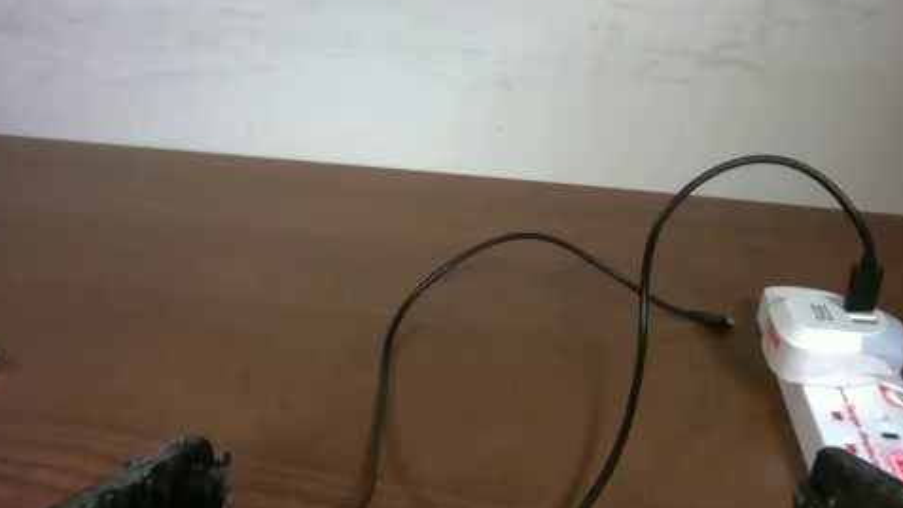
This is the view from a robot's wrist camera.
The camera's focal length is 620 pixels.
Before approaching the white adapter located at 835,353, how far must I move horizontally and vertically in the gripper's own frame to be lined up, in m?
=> right by 0.170m, down by 0.117m
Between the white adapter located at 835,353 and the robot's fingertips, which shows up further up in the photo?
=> the white adapter located at 835,353
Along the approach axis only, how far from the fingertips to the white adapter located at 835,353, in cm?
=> 20.6cm
